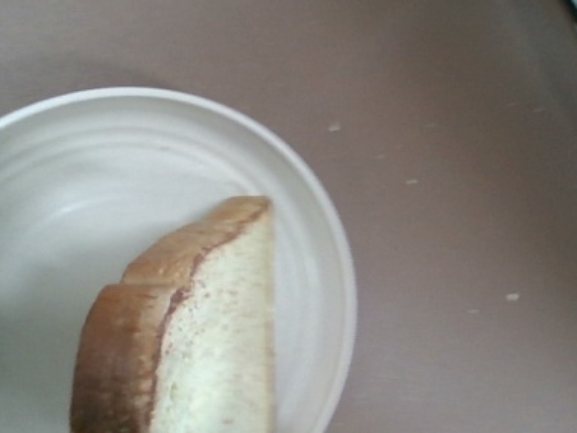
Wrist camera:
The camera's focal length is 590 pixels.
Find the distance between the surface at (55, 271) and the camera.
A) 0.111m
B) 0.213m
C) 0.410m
B) 0.213m

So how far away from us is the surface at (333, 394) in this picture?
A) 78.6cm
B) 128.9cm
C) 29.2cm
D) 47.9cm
C) 29.2cm

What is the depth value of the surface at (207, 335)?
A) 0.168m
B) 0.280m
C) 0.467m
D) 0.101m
A) 0.168m

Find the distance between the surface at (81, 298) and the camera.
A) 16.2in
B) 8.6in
B) 8.6in

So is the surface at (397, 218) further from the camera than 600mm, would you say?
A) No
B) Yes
A) No

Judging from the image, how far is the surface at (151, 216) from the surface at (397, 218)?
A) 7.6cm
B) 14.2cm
B) 14.2cm

